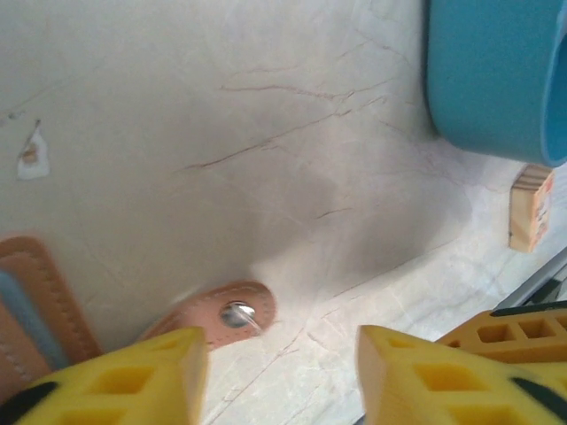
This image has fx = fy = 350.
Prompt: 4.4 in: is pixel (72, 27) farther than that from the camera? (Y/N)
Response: N.

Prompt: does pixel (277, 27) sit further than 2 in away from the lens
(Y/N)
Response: Y.

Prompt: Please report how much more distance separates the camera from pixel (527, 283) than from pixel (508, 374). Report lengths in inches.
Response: Just about 11 in.

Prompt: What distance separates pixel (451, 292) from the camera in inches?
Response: About 9 in.

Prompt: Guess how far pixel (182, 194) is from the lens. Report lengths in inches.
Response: Close to 3 in.

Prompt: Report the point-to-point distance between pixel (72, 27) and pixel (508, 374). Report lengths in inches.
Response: ~4 in

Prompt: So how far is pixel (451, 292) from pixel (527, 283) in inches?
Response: My estimate is 7 in.

